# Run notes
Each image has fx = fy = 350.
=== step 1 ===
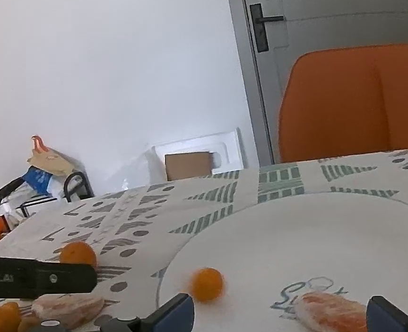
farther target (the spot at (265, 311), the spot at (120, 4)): The spot at (120, 4)
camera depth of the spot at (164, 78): 176 centimeters
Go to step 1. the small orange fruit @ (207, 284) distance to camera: 24 centimeters
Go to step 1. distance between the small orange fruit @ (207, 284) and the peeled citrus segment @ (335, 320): 9 centimeters
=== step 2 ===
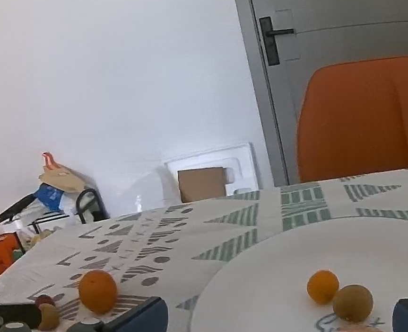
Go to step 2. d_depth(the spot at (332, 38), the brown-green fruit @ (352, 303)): 128 centimeters
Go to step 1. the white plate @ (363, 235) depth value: 26 centimeters
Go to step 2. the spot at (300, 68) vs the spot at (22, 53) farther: The spot at (22, 53)
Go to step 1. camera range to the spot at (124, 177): 178 centimeters
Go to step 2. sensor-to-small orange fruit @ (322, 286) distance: 24 centimeters
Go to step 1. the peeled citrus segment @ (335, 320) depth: 18 centimeters
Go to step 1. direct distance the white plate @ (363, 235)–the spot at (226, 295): 12 centimeters
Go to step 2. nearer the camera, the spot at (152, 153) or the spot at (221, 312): The spot at (221, 312)
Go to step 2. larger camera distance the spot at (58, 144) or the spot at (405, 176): The spot at (58, 144)
